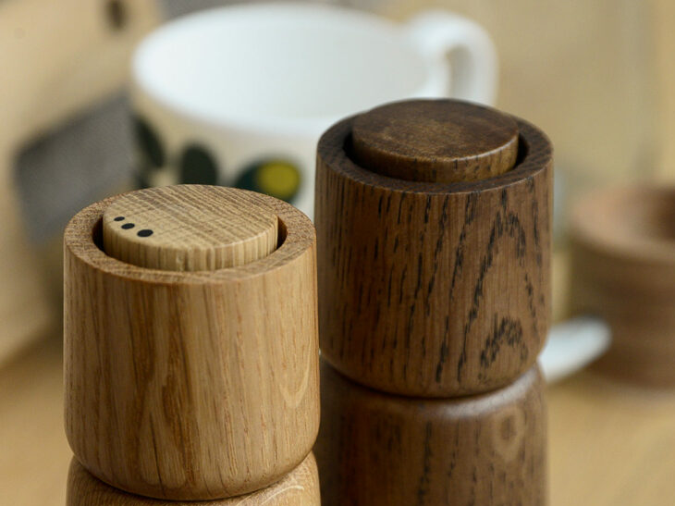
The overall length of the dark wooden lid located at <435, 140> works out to 4 centimeters.
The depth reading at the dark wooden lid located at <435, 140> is 40 centimeters.
